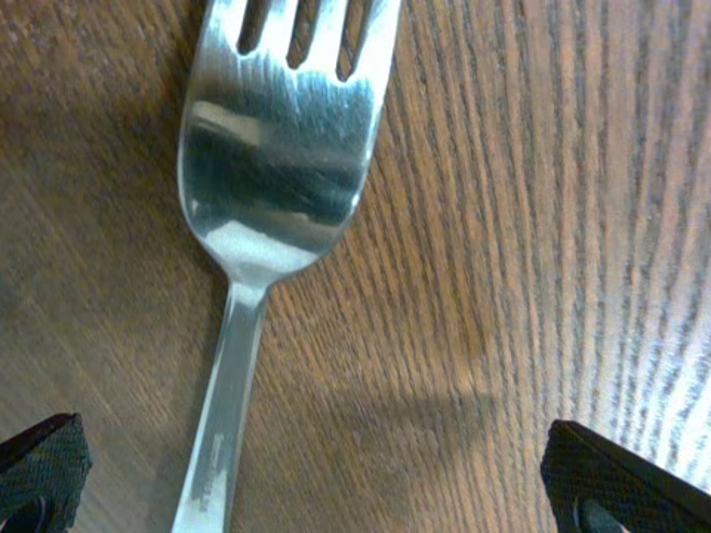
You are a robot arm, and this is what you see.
Operator: Depth-wise, the point at (267, 496) or the point at (178, 273): which comes first?
Robot: point at (178, 273)
Operator: Find the depth of the point at (249, 276). Answer in millimeters. Just the number.
Robot: 83
Operator: In terms of depth, which comes first from the camera: the point at (252, 144) or the point at (234, 412)?
Robot: point at (252, 144)
Operator: Could you work out the distance between the point at (252, 144) and the point at (267, 496) in millimeters? Just the number.
Robot: 100
Operator: How much distance lies between the point at (234, 412) and the point at (179, 385), point to point in millimeters? Just the number.
Robot: 14
Operator: How far does the point at (584, 338) lie from the point of view of this shot in millimeters? Just the number.
Robot: 104
Operator: What depth does the camera see the point at (179, 385) at in millimeters? Just the number.
Robot: 109
